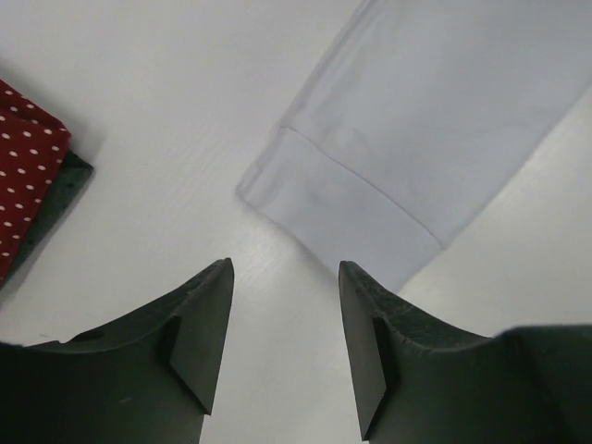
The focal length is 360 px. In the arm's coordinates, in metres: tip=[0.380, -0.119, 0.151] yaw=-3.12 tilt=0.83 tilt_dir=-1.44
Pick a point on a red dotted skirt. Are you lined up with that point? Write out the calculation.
Red dotted skirt: pixel (23, 172)
Where the gripper would land, going straight down: (311, 237)
Offset right in the picture: about -0.193 m
Offset up in the picture: about 0.049 m
Picture right, in the arm's axes = (cos(yaw), sin(yaw)) = (cos(-3.12), sin(-3.12)) = (-1.000, -0.022)
Picture up, in the arm's axes = (-sin(yaw), cos(yaw)) = (0.022, -1.000)
Move = offset right * picture right + offset up * picture up = -0.193 * (-1.000, -0.022) + 0.049 * (0.022, -1.000) = (0.194, -0.045) m
Goal = tip + move = (0.380, -0.119) + (0.194, -0.045) = (0.574, -0.164) m
Distance to move = sqrt(0.194^2 + (-0.045)^2) = 0.199 m
Lined up (within 0.02 m)? 0.199 >= 0.02, so no
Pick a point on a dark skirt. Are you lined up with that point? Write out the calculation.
Dark skirt: pixel (56, 205)
Where the gripper would land, going straight down: (311, 237)
Offset right in the picture: about -0.199 m
Offset up in the picture: about 0.026 m
Picture right, in the arm's axes = (cos(yaw), sin(yaw)) = (cos(-3.12), sin(-3.12)) = (-1.000, -0.022)
Picture up, in the arm's axes = (-sin(yaw), cos(yaw)) = (0.022, -1.000)
Move = offset right * picture right + offset up * picture up = -0.199 * (-1.000, -0.022) + 0.026 * (0.022, -1.000) = (0.200, -0.022) m
Goal = tip + move = (0.380, -0.119) + (0.200, -0.022) = (0.580, -0.141) m
Distance to move = sqrt(0.200^2 + (-0.022)^2) = 0.201 m
Lined up (within 0.02 m)? 0.201 >= 0.02, so no
